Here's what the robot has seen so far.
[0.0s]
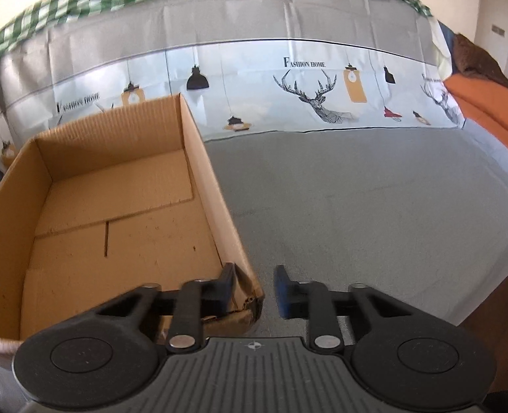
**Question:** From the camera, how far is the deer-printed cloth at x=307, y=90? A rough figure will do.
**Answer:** approx. 61cm

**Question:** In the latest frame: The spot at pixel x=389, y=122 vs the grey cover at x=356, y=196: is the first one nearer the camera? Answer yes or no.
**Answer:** no

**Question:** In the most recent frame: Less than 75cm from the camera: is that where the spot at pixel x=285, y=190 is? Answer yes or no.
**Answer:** yes

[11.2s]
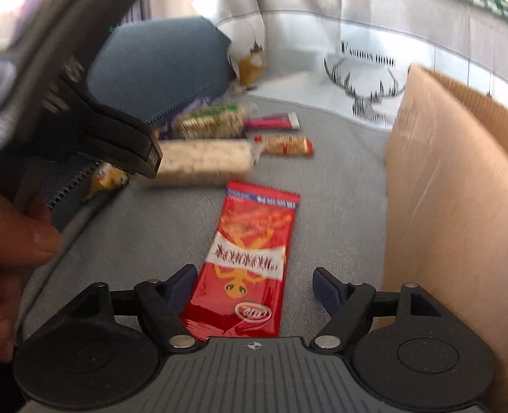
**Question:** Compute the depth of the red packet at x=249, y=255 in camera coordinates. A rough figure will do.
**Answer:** approx. 16cm

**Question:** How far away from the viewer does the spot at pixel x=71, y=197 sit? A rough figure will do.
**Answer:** approx. 19cm

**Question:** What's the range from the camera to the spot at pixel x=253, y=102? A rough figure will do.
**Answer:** approx. 38cm

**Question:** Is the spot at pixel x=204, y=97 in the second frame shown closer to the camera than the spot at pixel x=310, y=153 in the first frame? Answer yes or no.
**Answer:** yes

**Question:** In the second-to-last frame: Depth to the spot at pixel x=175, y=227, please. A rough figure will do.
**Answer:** approx. 25cm

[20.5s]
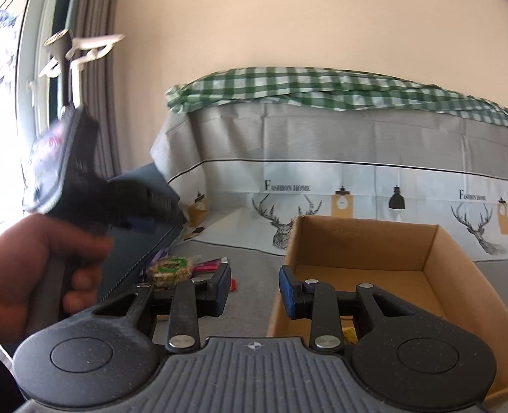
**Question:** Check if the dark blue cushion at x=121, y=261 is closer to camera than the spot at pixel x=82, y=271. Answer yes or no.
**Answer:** no

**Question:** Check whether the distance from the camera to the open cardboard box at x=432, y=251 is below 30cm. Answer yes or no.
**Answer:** no

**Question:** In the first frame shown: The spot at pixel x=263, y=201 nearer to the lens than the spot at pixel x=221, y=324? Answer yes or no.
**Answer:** no

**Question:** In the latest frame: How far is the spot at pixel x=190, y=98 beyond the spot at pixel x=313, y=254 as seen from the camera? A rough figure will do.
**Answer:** approx. 19cm

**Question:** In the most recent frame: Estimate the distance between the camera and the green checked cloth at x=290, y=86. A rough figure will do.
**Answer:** approx. 62cm

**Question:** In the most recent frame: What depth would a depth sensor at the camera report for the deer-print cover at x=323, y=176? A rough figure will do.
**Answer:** approx. 65cm

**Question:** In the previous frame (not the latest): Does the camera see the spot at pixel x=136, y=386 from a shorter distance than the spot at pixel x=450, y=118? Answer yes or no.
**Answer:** yes

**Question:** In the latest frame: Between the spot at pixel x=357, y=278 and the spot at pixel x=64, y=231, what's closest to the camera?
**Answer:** the spot at pixel x=64, y=231

